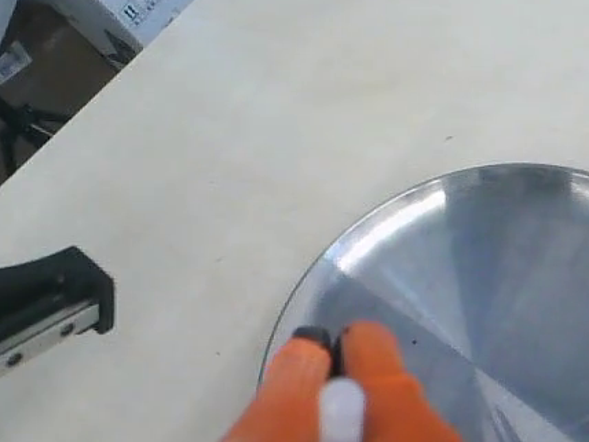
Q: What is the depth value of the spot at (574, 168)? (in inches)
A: 15.4 in
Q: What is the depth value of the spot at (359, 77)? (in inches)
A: 22.8 in
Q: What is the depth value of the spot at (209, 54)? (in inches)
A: 29.5 in
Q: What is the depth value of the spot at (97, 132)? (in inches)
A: 30.6 in
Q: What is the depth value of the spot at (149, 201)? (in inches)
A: 24.9 in
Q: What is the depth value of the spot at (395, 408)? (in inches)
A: 3.5 in
